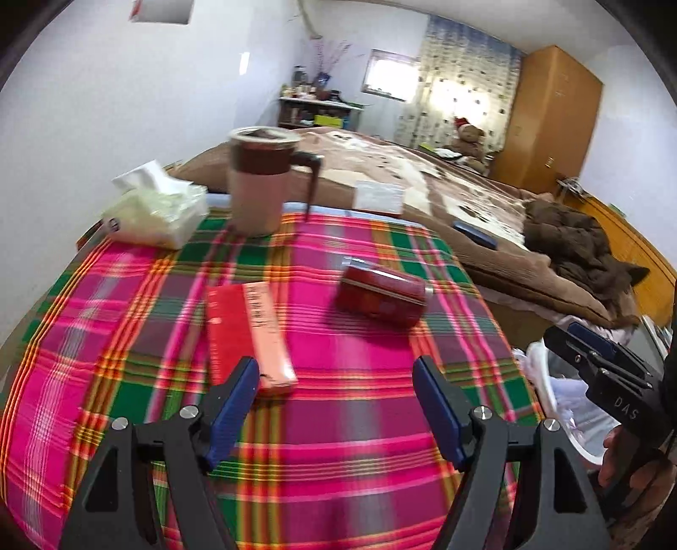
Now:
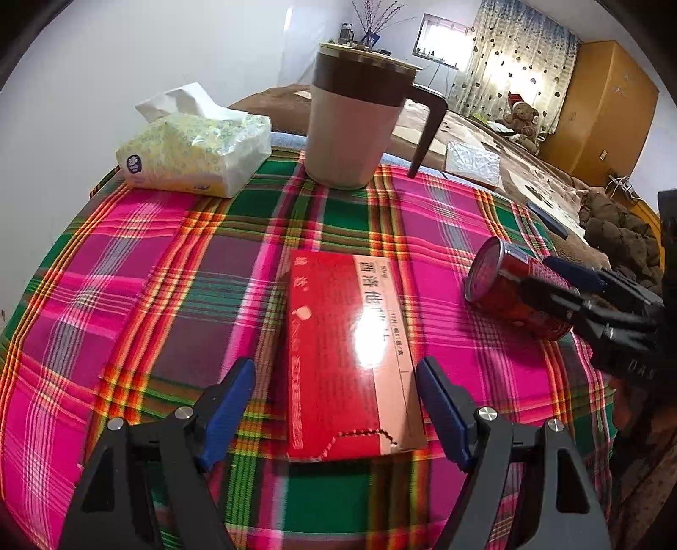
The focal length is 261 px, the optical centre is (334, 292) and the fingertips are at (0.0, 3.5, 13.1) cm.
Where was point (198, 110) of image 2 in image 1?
[155, 185]
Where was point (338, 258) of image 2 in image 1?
[235, 288]
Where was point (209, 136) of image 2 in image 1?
[163, 207]
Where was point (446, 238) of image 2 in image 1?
[328, 263]
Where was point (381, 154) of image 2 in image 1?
[281, 208]
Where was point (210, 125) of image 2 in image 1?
[163, 198]
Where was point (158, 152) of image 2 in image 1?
[129, 218]
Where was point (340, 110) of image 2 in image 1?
[246, 183]
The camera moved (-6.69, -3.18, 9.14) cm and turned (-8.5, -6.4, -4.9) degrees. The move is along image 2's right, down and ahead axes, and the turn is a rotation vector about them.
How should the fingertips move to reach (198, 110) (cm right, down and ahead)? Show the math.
In image 1: (155, 185)
Lens distortion: too large to triangulate
Depth ≈ 16.8 cm
Right of the camera ≈ -12.3 cm
Down from the camera ≈ -16.5 cm
From the fingertips = (right, down, depth) − fingertips = (-12.3, -16.5, 16.8) − (0.0, 3.5, 13.1) = (-12.3, -20.0, 3.7) cm
Between the fingers? no
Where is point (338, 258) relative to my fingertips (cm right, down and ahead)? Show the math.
In image 1: (235, 288)
Lens distortion: too large to triangulate
Depth ≈ 14.8 cm
Right of the camera = (x − centre x) × depth ÷ focal length = (338 − 334) × 14.8 ÷ 261 = 0.2 cm
Down from the camera = (y − centre y) × depth ÷ focal length = (258 − 292) × 14.8 ÷ 261 = -1.9 cm
From the fingertips = (right, down, depth) − fingertips = (0.2, -1.9, 14.8) − (0.0, 3.5, 13.1) = (0.2, -5.4, 1.7) cm
Between the fingers? no
